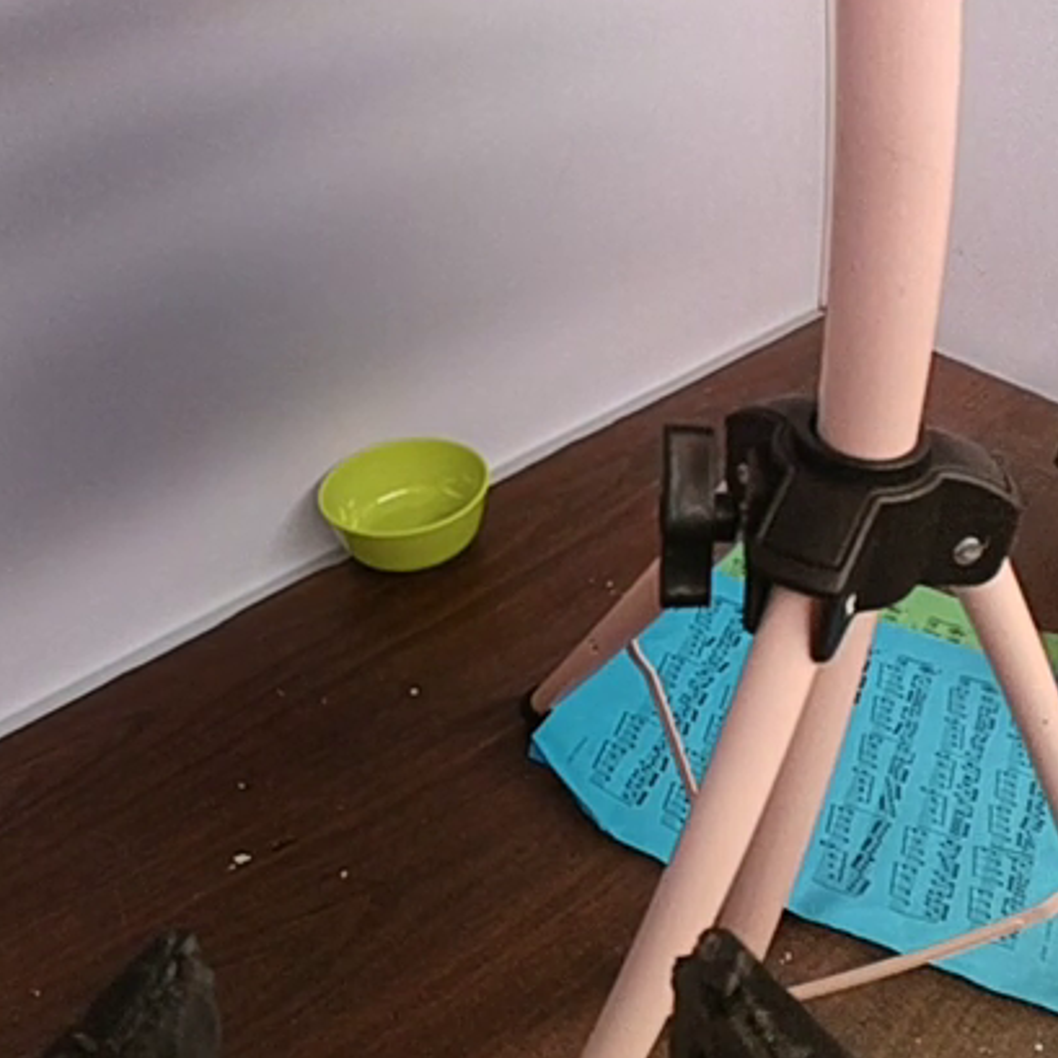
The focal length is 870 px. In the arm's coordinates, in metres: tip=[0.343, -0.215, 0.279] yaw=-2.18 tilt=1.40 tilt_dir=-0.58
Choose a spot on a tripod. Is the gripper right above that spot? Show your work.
Tripod: pixel (857, 505)
Where the gripper would land: below the picture
Error right in the picture ≈ 0.071 m
Error up in the picture ≈ 0.066 m
Picture right, in the arm's axes = (cos(yaw), sin(yaw)) = (cos(-2.18), sin(-2.18)) = (-0.572, -0.820)
Picture up, in the arm's axes = (-sin(yaw), cos(yaw)) = (0.820, -0.572)
Move = error right × picture right + error up × picture up = 0.071 × (-0.572, -0.820) + 0.066 × (0.820, -0.572) = (0.014, -0.096) m
New position = tip + move = (0.343, -0.215) + (0.014, -0.096) = (0.357, -0.311) m
Length of the move = √(0.014² + (-0.096)²) = 0.097 m
Lined up (within 0.02 m)? 0.097 ≥ 0.02, so no
